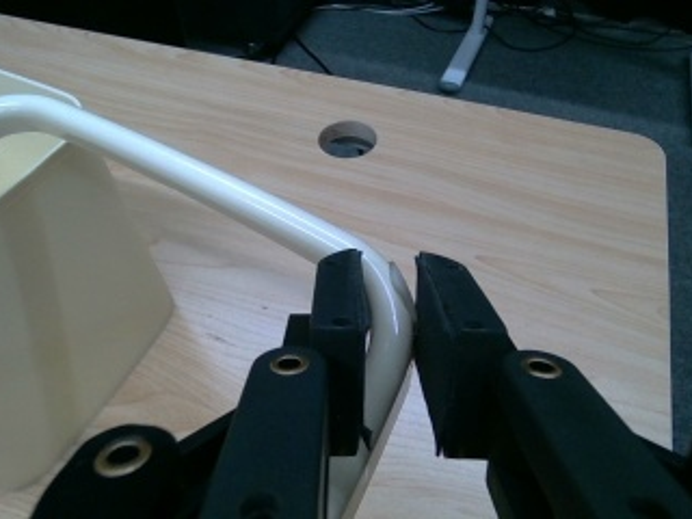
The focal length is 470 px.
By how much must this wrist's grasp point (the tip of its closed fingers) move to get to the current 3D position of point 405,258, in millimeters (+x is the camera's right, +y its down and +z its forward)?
(32, -7, 212)

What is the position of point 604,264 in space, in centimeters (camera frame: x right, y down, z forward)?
(17.4, 0.4, 31.5)

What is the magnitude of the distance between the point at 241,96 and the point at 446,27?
1.583 metres

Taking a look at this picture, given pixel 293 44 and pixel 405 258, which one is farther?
pixel 293 44

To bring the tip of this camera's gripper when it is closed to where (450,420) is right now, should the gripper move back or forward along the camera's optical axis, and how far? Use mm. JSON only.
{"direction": "back", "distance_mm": 36}

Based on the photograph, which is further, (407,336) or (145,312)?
(145,312)

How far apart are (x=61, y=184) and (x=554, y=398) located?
0.649 ft

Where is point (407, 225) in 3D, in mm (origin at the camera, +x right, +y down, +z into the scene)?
(45, -24, 342)

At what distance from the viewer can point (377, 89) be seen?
0.445 metres

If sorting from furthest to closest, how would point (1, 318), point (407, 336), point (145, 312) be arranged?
point (145, 312)
point (1, 318)
point (407, 336)

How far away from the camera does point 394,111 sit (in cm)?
42.3

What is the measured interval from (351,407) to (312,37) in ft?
6.175

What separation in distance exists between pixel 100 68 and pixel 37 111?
42.1cm

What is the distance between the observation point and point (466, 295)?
0.084 m

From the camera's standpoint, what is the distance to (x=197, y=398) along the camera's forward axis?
26.9 cm

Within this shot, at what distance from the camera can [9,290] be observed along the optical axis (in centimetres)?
18.6

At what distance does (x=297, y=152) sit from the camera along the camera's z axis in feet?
1.294

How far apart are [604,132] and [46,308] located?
1.377 feet

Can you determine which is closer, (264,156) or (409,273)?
(409,273)

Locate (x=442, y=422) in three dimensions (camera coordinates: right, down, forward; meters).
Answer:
(0.016, 0.027, 0.078)

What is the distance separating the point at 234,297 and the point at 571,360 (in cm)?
21.1

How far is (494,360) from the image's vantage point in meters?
0.074

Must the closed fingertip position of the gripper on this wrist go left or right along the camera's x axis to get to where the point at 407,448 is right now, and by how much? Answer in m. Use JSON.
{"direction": "right", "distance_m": 0.023}

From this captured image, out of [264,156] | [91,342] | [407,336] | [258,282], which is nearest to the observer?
[407,336]

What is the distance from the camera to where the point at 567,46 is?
1.669 meters

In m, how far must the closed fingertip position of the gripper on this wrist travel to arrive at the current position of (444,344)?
0.036

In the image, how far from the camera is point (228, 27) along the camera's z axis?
1.556 meters
